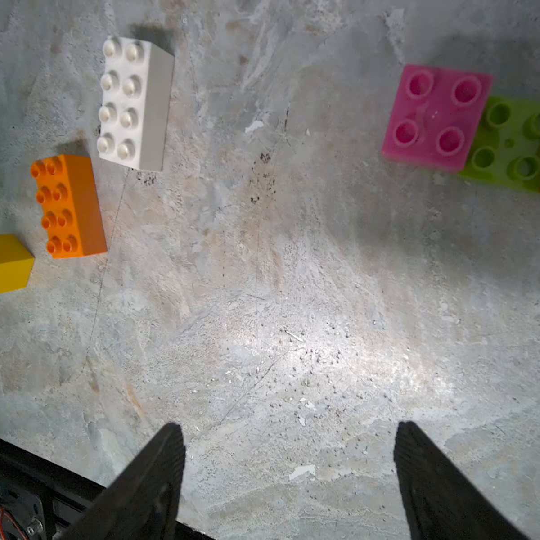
Q1. How wide is the orange brick at pixel <62, 175> where the fingers would close on it, in centimetres?
A1. 3.6 centimetres

Q2. Please tell me the depth of the green brick at pixel <521, 128> as seen from the camera. Report lengths in centimetres.
A2. 12.2 centimetres

Q3. What depth does the camera see the orange brick at pixel <62, 175> at, in centimetres?
A3. 20.1 centimetres

